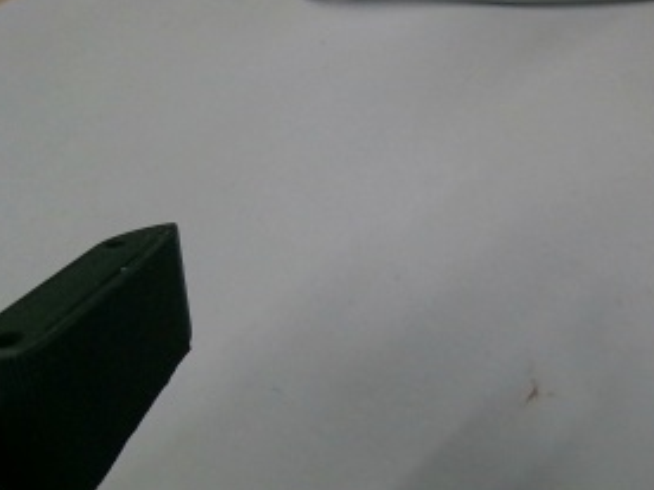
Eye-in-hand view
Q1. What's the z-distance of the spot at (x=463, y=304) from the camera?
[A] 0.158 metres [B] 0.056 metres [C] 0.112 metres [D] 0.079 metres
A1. [A] 0.158 metres

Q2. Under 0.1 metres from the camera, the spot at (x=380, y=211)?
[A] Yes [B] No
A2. [B] No

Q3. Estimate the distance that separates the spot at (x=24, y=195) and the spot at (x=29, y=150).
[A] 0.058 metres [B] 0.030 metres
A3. [B] 0.030 metres

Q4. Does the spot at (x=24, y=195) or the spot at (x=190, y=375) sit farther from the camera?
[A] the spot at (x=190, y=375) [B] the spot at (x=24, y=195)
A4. [B] the spot at (x=24, y=195)

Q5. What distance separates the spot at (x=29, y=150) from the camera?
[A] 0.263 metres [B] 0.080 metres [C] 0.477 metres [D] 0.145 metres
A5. [A] 0.263 metres

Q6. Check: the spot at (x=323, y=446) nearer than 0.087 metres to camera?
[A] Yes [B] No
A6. [B] No

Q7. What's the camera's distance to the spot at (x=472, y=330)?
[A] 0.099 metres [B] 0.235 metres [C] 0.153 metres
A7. [C] 0.153 metres

